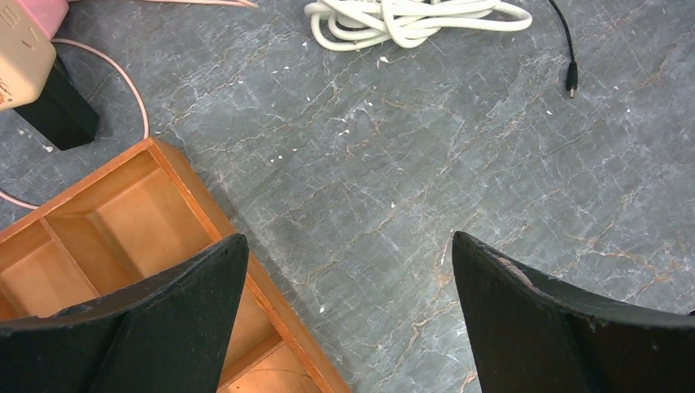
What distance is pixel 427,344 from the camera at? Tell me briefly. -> The distance between the lens and pixel 427,344 is 30.2 cm.
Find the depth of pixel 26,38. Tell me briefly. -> Measured from the camera, pixel 26,38 is 21.5 cm away.
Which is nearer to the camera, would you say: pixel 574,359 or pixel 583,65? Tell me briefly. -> Measured from the camera, the closer of pixel 574,359 and pixel 583,65 is pixel 574,359.
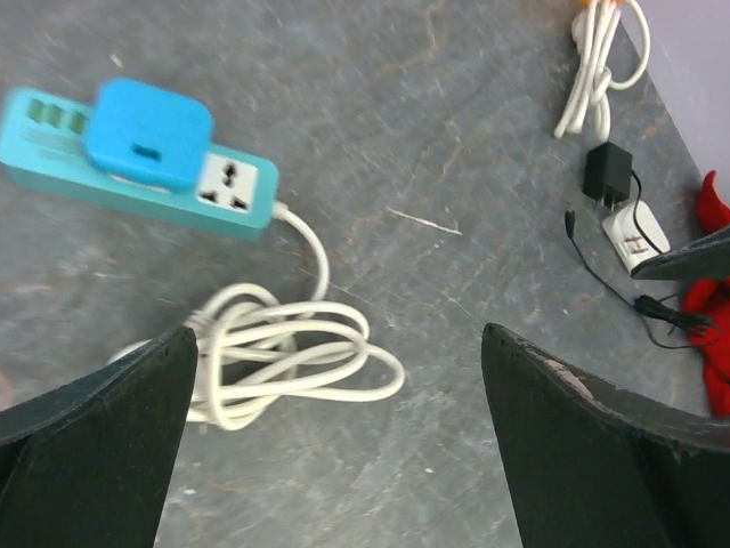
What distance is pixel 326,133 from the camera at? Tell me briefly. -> The distance between the lens and pixel 326,133 is 38.1 cm.
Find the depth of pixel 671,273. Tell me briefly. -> Measured from the camera, pixel 671,273 is 29.2 cm away.
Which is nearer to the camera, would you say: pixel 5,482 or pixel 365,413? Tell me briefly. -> Measured from the camera, the closer of pixel 5,482 and pixel 365,413 is pixel 5,482.
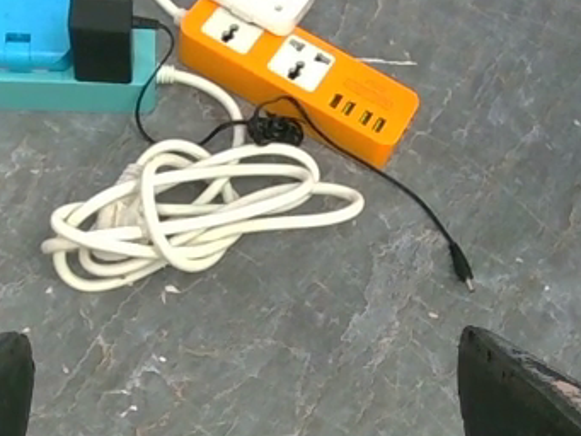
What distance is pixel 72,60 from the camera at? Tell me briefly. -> The distance between the lens and pixel 72,60 is 44.0 cm.
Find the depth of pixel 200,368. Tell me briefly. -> Measured from the camera, pixel 200,368 is 41.2 cm away.
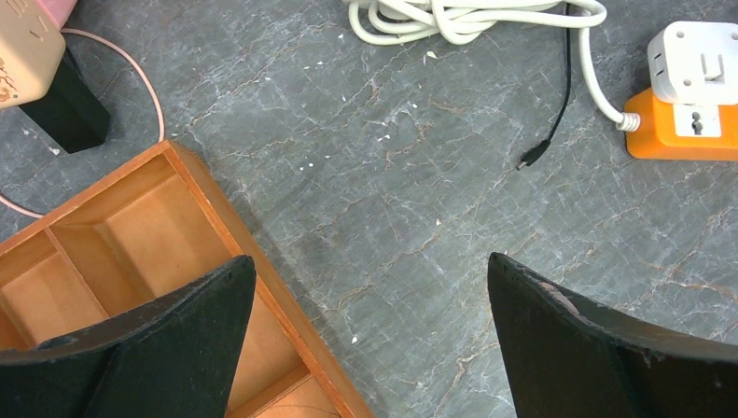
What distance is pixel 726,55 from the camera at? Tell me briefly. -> The distance between the lens and pixel 726,55 is 27.5 cm.
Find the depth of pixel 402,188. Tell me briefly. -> Measured from the camera, pixel 402,188 is 30.2 cm away.
